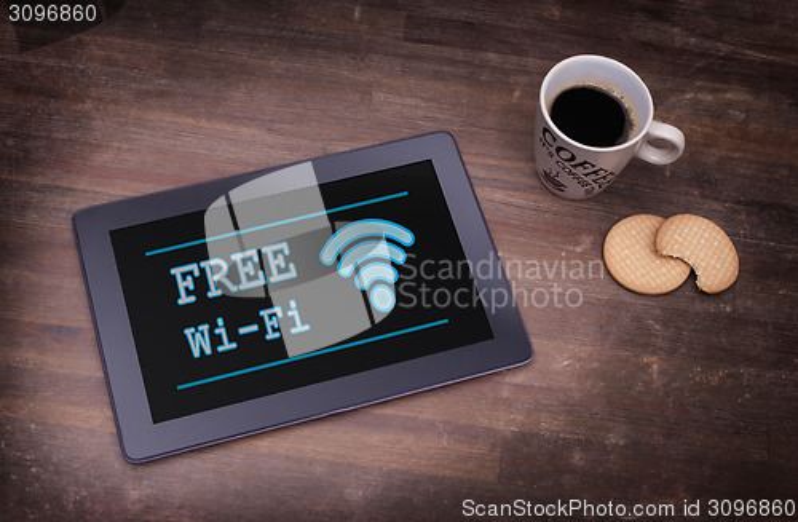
Report the depth value at point (x=200, y=109). -> about 621 mm
If I'm looking through this camera, how far away is the tablet at pixel (x=294, y=292)? -> about 584 mm
i need the depth for the white coffee mug -> about 547 mm
Where along the depth axis is point (x=268, y=16), counting from the camera? -> about 637 mm
